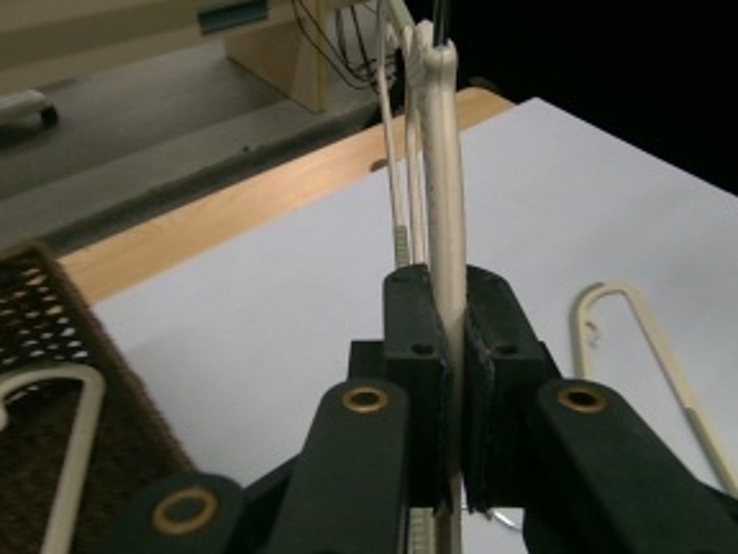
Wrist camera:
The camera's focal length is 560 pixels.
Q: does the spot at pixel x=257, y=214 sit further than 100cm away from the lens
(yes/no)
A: No
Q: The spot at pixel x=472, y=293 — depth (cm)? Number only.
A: 9.5
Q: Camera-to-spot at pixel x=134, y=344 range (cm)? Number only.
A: 43.0
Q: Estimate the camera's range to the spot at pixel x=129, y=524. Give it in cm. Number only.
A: 5.3
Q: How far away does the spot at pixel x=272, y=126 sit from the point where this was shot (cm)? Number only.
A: 181.1
